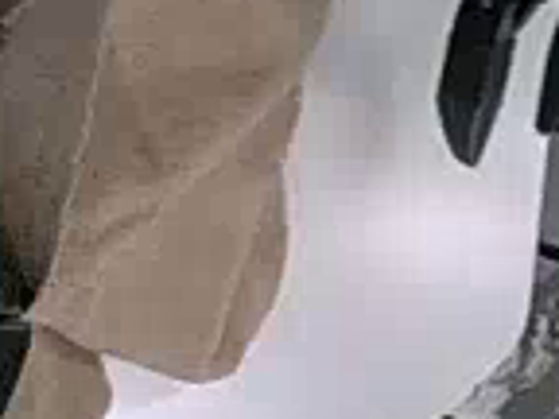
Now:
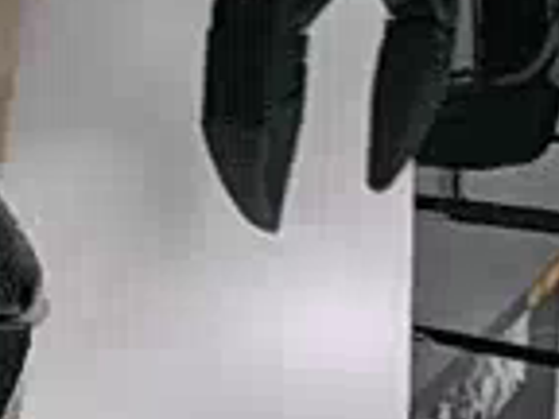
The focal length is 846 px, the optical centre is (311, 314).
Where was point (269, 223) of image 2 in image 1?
[471, 164]
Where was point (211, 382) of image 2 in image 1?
[389, 277]
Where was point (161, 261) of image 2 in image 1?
[367, 186]
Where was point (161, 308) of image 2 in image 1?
[363, 220]
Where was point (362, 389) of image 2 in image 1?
[493, 293]
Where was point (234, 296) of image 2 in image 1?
[411, 213]
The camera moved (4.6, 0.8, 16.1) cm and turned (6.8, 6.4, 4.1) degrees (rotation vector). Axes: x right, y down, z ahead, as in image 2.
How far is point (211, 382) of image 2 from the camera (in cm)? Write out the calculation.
Match in image 1: (389, 277)
Lens distortion: small
With the camera's turn undone = (389, 277) rotated by (-6.8, -6.4, -4.1) degrees = (295, 375)
Parallax in x = 295 - 211 = 84 px
Pixels from centre = 295 - 311 = -16 px
Depth = (focal length * move right - pixels from centre * move ahead) / parallax = (846 * 4.6 - (-16) * 16.1) / 84 = (3891.6 - (-257.6)) / 84 = 4149.2 / 84 = 49.4 cm
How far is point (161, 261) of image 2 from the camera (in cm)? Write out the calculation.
Match in image 1: (367, 186)
Lens distortion: small
With the camera's turn undone = (367, 186) rotated by (-6.8, -6.4, -4.1) degrees = (267, 287)
Parallax in x = 267 - 161 = 106 px
Pixels from centre = 267 - 311 = -44 px
Depth = (focal length * move right - pixels from centre * move ahead) / parallax = (846 * 4.6 - (-44) * 16.1) / 106 = (3891.6 - (-708.4)) / 106 = 4600 / 106 = 43.4 cm
